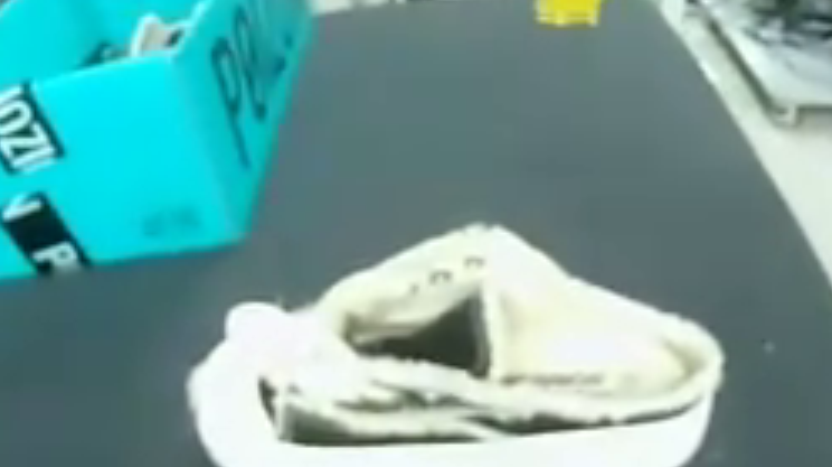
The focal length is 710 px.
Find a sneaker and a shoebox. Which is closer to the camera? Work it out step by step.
Sneaker: pixel (568, 404), depth ≈ 29.1 cm
Shoebox: pixel (62, 142), depth ≈ 41.5 cm
Depths: 29.1 < 41.5
Answer: sneaker
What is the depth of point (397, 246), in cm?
47.6
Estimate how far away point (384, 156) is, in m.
0.554
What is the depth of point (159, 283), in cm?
47.7
